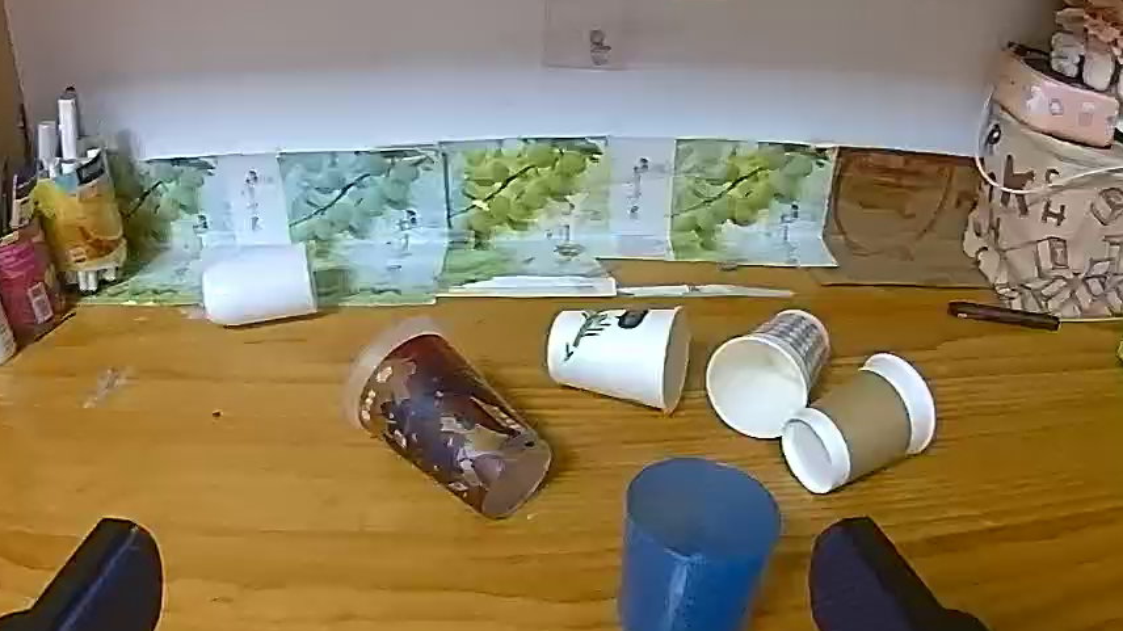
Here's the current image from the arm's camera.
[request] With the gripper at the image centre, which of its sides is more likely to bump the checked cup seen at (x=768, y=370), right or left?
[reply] right
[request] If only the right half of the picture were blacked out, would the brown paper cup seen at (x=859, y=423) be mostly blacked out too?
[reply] yes
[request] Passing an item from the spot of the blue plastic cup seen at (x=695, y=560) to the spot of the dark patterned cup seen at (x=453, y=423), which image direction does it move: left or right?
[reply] left
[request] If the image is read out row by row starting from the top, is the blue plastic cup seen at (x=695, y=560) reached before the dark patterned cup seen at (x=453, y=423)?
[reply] no
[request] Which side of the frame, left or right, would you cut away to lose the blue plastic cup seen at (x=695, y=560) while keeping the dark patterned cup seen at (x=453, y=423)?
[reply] right
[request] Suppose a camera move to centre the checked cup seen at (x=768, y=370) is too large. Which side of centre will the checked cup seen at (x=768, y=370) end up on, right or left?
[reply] left
